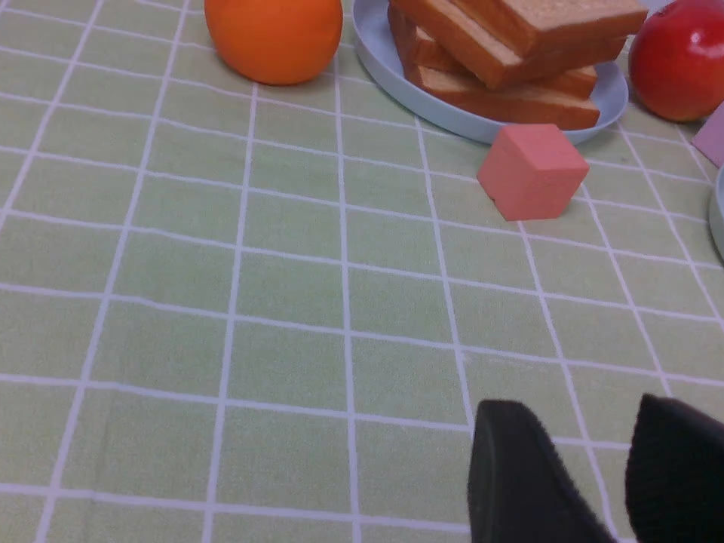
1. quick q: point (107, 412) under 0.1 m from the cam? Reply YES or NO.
NO
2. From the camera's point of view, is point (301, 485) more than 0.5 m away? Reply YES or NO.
NO
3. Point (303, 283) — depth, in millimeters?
~284 mm
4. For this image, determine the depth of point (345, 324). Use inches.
~10.8 in
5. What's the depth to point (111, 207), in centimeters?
~28.6 cm
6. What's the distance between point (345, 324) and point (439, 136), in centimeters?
~16.4 cm
